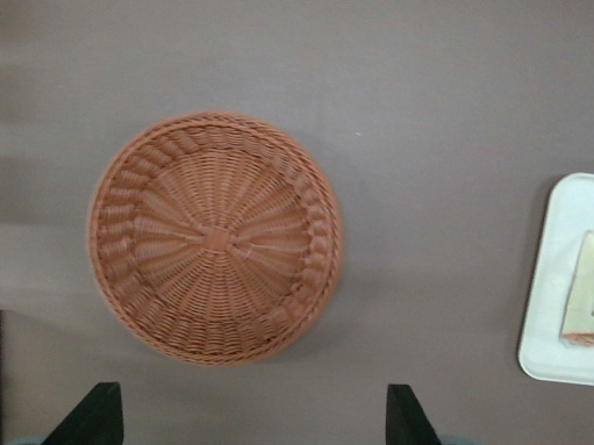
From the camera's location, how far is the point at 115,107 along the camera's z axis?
0.551 metres

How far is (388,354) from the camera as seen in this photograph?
0.578 meters

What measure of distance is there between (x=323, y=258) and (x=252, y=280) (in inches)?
3.81

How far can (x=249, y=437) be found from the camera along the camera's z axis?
1.936ft

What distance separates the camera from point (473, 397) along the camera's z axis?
583mm

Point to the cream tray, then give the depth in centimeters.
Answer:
(579,212), 55.8 centimeters

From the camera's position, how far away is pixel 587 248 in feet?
1.814

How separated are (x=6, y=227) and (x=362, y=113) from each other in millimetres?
468

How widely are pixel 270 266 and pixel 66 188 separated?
27.2 centimetres

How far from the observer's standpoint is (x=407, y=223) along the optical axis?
1.846ft

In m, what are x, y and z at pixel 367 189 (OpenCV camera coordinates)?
(0.087, -0.039, 0.559)

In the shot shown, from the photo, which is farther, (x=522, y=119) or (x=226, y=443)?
(x=226, y=443)

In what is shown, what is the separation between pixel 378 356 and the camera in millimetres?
579

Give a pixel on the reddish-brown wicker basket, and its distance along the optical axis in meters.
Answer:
(217, 237), 0.553 meters

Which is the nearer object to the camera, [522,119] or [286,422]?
[522,119]

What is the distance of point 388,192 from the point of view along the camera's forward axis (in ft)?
1.835

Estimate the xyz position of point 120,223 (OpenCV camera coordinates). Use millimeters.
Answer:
(-212, 2, 537)

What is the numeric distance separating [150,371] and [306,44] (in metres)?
0.456
